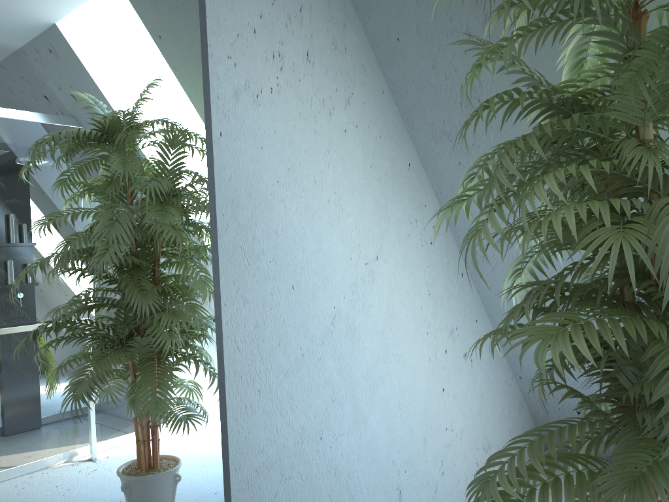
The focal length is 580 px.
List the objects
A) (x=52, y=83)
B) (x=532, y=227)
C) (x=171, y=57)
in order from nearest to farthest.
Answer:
(x=532, y=227) < (x=52, y=83) < (x=171, y=57)

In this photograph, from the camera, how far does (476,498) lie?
3.55 feet

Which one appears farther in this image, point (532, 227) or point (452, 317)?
point (452, 317)

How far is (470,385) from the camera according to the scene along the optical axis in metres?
2.71

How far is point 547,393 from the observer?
301 cm

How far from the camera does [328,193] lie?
2015 mm

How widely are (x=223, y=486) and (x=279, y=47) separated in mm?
1350

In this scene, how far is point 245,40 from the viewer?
176 cm

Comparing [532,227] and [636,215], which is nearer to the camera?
[532,227]

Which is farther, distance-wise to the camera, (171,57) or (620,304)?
(171,57)

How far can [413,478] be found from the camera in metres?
2.33

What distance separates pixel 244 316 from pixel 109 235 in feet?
1.53

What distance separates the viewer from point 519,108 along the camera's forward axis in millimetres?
2083

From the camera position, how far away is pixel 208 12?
5.43 ft

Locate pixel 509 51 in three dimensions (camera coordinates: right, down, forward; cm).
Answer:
(40, -45, 132)

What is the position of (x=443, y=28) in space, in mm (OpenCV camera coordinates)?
(385, -782, 2036)

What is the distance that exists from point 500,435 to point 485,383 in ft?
1.04

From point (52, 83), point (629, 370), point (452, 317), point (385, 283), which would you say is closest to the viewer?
point (629, 370)

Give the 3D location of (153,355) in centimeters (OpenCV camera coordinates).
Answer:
(-47, 27, 150)

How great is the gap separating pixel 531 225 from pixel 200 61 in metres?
1.09

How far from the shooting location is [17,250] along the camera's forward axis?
1.26 meters

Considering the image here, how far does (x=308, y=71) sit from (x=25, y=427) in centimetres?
135

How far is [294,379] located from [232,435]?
11.0 inches
